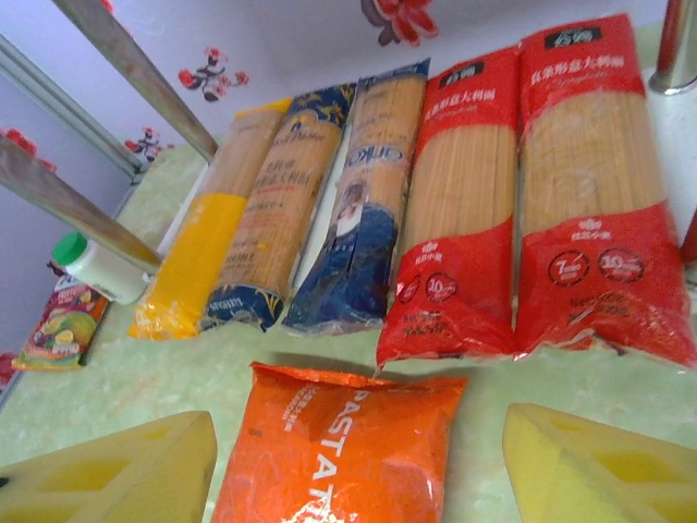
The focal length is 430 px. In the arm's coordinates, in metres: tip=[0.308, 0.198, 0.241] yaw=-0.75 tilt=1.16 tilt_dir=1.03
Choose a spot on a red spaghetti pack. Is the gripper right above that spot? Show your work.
Red spaghetti pack: pixel (463, 207)
Spot straight below the gripper: (485, 511)
Error right in the picture ≈ 0.022 m (measured parallel to the ground, though from here the point appears left of the landing spot)
Error up in the picture ≈ 0.173 m
Picture right, in the arm's axes = (cos(yaw), sin(yaw)) = (cos(-0.75), sin(-0.75)) = (0.732, -0.682)
Picture up, in the arm's axes = (-sin(yaw), cos(yaw)) = (0.682, 0.732)
Move = error right · picture right + error up · picture up = 0.022 · (0.732, -0.682) + 0.173 · (0.682, 0.732) = (0.134, 0.112) m
Goal = tip + move = (0.308, 0.198) + (0.134, 0.112) = (0.442, 0.310) m
Length of the move = √(0.134² + 0.112²) = 0.175 m
Lined up (within 0.02 m)? 0.175 ≥ 0.02, so no
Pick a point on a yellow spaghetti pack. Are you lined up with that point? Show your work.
Yellow spaghetti pack: pixel (202, 256)
Spot straight below the gripper: (485, 511)
Error right in the picture ≈ -0.211 m
Error up in the picture ≈ 0.219 m
Picture right, in the arm's axes = (cos(yaw), sin(yaw)) = (cos(-0.75), sin(-0.75)) = (0.732, -0.682)
Picture up, in the arm's axes = (-sin(yaw), cos(yaw)) = (0.682, 0.732)
Move = error right · picture right + error up · picture up = -0.211 · (0.732, -0.682) + 0.219 · (0.682, 0.732) = (-0.005, 0.304) m
Goal = tip + move = (0.308, 0.198) + (-0.005, 0.304) = (0.303, 0.502) m
Length of the move = √((-0.005)² + 0.304²) = 0.304 m
Lined up (within 0.02 m)? 0.304 ≥ 0.02, so no
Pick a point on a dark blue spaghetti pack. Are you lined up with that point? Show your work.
Dark blue spaghetti pack: pixel (272, 218)
Spot straight below the gripper: (485, 511)
Error right in the picture ≈ -0.133 m
Error up in the picture ≈ 0.229 m
Picture right, in the arm's axes = (cos(yaw), sin(yaw)) = (cos(-0.75), sin(-0.75)) = (0.732, -0.682)
Picture up, in the arm's axes = (-sin(yaw), cos(yaw)) = (0.682, 0.732)
Move = error right · picture right + error up · picture up = -0.133 · (0.732, -0.682) + 0.229 · (0.682, 0.732) = (0.059, 0.258) m
Goal = tip + move = (0.308, 0.198) + (0.059, 0.258) = (0.367, 0.456) m
Length of the move = √(0.059² + 0.258²) = 0.265 m
Lined up (within 0.02 m)? 0.265 ≥ 0.02, so no
